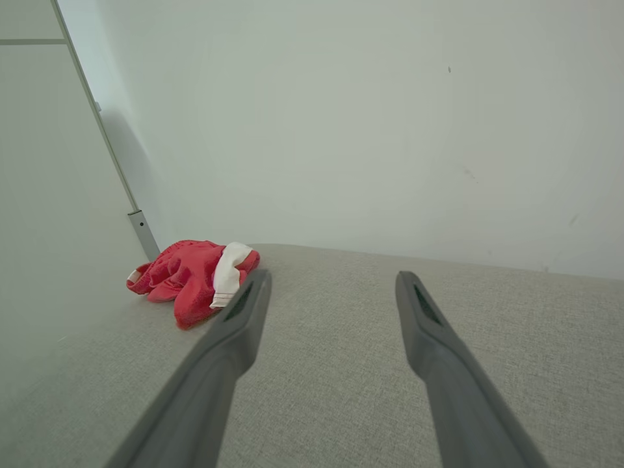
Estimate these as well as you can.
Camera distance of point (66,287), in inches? approx. 38.1 in
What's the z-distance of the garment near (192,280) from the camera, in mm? approx. 362 mm
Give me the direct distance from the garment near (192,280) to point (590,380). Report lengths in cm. approx. 36.2 cm
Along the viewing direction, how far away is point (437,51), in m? approx. 0.491 m
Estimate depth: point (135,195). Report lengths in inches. approx. 52.1 in
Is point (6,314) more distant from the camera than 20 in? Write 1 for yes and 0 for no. 1
